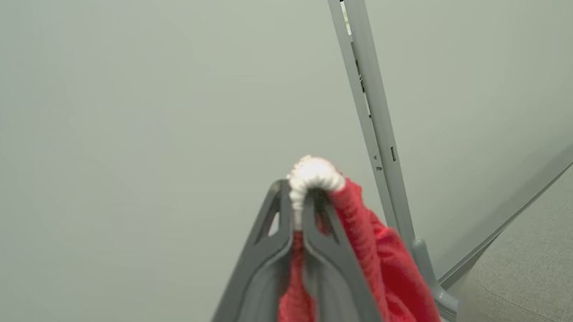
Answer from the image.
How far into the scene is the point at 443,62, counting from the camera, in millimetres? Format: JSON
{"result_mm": 841}

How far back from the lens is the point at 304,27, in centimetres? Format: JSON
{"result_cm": 63.3}

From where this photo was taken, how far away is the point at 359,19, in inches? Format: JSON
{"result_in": 27.5}

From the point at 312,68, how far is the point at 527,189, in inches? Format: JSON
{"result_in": 35.9}

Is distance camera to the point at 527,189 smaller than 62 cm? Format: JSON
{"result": false}

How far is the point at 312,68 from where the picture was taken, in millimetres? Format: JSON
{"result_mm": 658}

